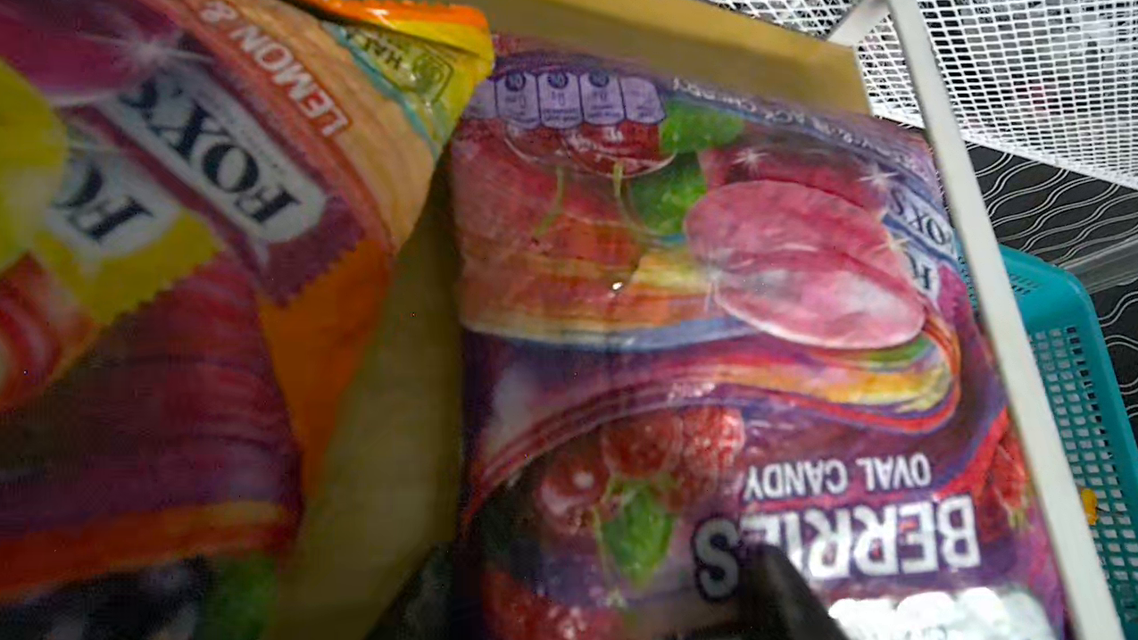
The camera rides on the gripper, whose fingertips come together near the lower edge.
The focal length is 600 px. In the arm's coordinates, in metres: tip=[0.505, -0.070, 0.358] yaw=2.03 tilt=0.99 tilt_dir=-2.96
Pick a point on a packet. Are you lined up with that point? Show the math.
Packet: at (727, 359)
Going straight down, the gripper lands at: (604, 588)
Error right in the picture: about 0.015 m
Error up in the picture: about 0.032 m
Picture right, in the arm's axes = (cos(yaw), sin(yaw)) = (cos(2.03), sin(2.03)) = (-0.443, 0.896)
Picture up, in the arm's axes = (-sin(yaw), cos(yaw)) = (-0.896, -0.443)
Move = error right * picture right + error up * picture up = 0.015 * (-0.443, 0.896) + 0.032 * (-0.896, -0.443) = (-0.035, -0.001) m
New position = tip + move = (0.505, -0.070) + (-0.035, -0.001) = (0.470, -0.071) m
Length of the move = sqrt((-0.035)^2 + (-0.001)^2) = 0.035 m
Lined up (within 0.02 m)? 0.035 >= 0.02, so no
